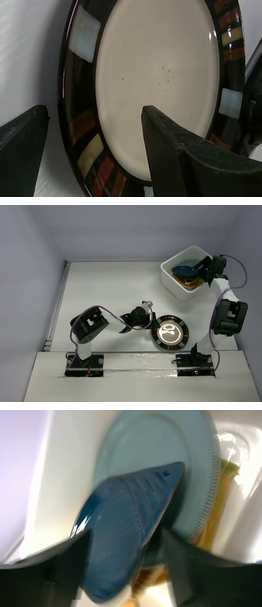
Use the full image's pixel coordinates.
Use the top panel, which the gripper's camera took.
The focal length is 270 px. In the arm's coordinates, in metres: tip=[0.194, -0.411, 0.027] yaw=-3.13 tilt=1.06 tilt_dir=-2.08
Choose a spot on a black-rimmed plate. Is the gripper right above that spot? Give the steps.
Black-rimmed plate: at (155, 69)
Spot straight below the gripper: (89, 110)
Offset right in the picture ≈ 0.073 m
Offset up in the picture ≈ 0.022 m
Picture right, in the arm's axes = (cos(yaw), sin(yaw)) = (cos(-3.13), sin(-3.13)) = (-1.000, -0.012)
Picture up, in the arm's axes = (-sin(yaw), cos(yaw)) = (0.012, -1.000)
Move = offset right · picture right + offset up · picture up = 0.073 · (-1.000, -0.012) + 0.022 · (0.012, -1.000) = (-0.073, -0.023) m
Target = tip + move = (0.194, -0.411) + (-0.073, -0.023) = (0.121, -0.434) m
Length of the move = √((-0.073)² + (-0.023)²) = 0.077 m
Lined up (within 0.02 m)? 0.077 ≥ 0.02, so no
